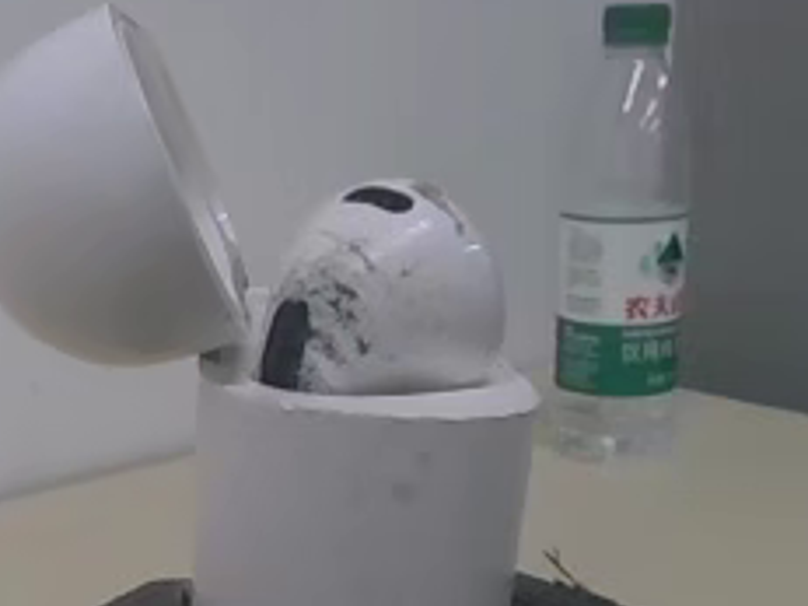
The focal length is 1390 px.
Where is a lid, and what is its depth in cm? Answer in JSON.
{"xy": [92, 190], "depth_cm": 7.7}
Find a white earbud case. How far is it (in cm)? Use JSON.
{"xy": [365, 579], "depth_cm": 8.1}
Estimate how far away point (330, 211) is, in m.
0.085
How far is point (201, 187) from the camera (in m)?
0.085
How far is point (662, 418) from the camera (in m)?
0.755
